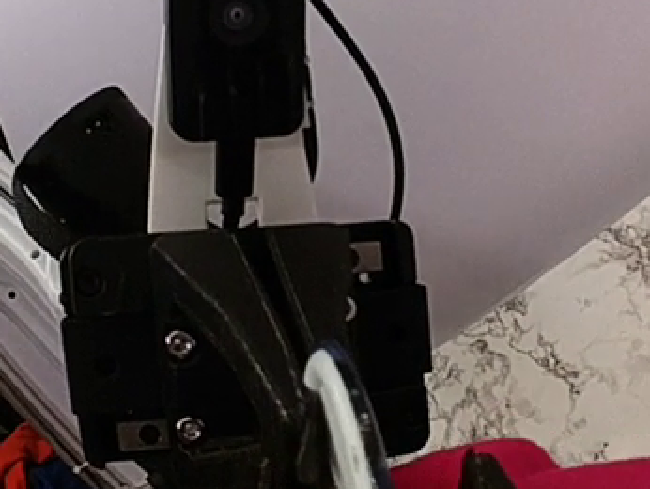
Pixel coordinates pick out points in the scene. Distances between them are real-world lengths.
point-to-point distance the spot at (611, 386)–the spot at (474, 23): 38 centimeters
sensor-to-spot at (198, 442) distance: 15 centimeters
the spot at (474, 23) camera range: 62 centimeters
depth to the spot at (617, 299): 50 centimeters
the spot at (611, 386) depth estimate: 43 centimeters
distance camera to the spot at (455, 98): 64 centimeters
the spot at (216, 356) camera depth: 15 centimeters
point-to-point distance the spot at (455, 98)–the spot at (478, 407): 31 centimeters
